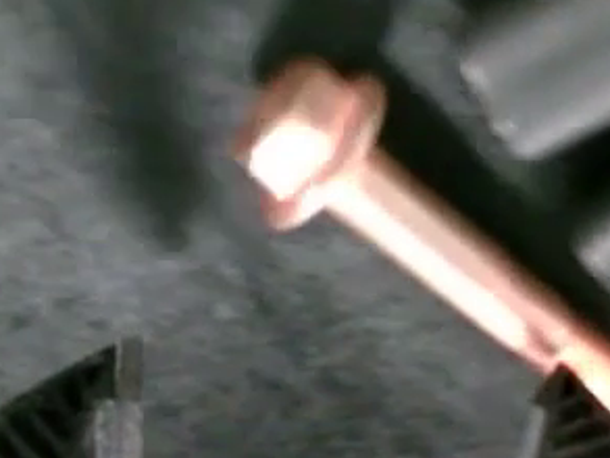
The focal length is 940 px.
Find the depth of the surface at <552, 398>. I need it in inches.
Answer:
4.5
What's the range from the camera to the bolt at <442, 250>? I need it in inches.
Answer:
4.6
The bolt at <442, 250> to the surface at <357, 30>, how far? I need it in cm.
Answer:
2.8
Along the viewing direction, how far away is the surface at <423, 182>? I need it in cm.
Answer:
12.2
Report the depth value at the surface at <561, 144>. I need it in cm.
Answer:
11.9
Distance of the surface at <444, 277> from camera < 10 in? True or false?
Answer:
True
